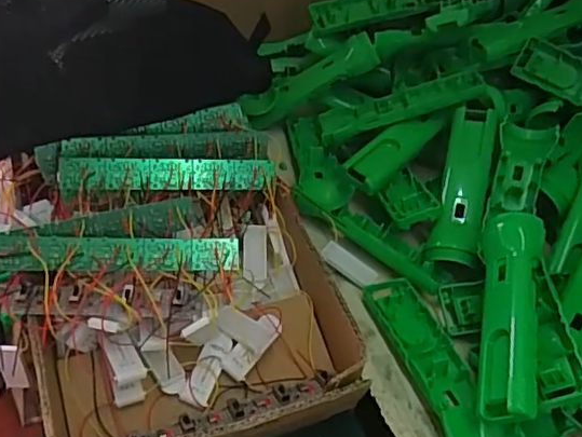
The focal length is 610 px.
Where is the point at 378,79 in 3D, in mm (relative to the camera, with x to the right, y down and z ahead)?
(91, -145, 642)

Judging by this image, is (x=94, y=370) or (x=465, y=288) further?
(x=465, y=288)

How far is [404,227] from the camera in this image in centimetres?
51.9

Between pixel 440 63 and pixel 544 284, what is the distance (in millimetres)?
262

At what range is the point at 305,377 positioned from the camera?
0.452 m

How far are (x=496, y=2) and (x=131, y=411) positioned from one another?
52.6 cm

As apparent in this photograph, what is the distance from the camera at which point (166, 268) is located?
433mm

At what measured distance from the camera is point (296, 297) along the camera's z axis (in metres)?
0.485

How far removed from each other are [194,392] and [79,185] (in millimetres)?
176

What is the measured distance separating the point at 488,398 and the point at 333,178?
25.5cm

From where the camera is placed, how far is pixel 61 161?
0.456 metres

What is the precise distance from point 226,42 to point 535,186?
11.49 inches

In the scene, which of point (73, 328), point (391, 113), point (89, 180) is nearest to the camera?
point (73, 328)

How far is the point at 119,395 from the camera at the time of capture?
414mm

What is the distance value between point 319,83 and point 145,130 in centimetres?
21.4

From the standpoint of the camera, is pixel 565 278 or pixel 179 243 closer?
pixel 179 243

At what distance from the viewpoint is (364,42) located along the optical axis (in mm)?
607

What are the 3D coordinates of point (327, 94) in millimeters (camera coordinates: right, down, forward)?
(38, -129, 640)

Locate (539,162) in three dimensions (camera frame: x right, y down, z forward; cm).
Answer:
(21.6, -4.9, 53.7)

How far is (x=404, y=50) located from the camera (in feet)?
2.044

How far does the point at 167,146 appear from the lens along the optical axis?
19.50 inches

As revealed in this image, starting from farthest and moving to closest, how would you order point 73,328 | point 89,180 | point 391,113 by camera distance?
point 391,113
point 89,180
point 73,328
